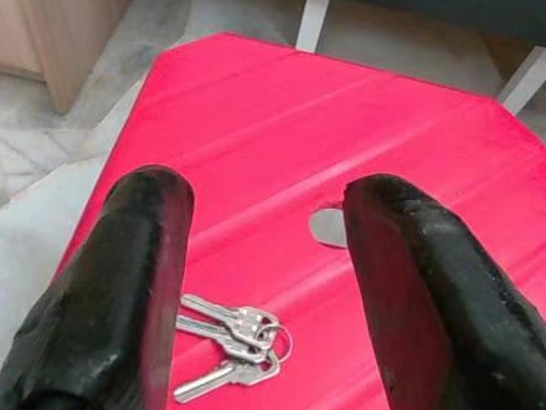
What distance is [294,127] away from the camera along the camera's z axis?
0.303 metres

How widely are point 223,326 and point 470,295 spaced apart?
0.586ft

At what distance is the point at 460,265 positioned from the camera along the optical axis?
66 mm

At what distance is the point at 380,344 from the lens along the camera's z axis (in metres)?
0.086

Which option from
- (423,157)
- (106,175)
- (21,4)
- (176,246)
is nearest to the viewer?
(176,246)

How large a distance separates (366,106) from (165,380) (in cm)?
27.7

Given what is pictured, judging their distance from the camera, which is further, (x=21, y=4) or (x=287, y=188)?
(x=21, y=4)

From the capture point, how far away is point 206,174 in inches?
10.80

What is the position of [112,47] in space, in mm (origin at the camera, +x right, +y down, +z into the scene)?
(-307, -299, 927)

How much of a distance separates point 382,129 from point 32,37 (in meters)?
0.590

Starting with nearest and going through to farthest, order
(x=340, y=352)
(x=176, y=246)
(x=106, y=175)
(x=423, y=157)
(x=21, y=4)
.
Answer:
(x=176, y=246), (x=340, y=352), (x=106, y=175), (x=423, y=157), (x=21, y=4)

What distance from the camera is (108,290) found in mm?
59

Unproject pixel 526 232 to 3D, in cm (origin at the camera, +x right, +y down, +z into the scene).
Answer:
(14.3, 1.6, 29.1)

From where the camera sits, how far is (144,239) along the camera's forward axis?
0.068 meters

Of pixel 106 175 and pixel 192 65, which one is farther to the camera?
pixel 192 65

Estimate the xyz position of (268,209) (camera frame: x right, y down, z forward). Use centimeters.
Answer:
(-0.3, 0.2, 26.9)

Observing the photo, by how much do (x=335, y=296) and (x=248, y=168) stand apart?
0.280 feet

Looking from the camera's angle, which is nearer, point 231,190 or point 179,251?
point 179,251

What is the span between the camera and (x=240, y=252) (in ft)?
0.827

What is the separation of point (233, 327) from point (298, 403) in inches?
1.68

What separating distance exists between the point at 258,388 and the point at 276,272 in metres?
0.056

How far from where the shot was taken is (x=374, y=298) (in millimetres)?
87

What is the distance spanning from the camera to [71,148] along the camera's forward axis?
0.798 meters
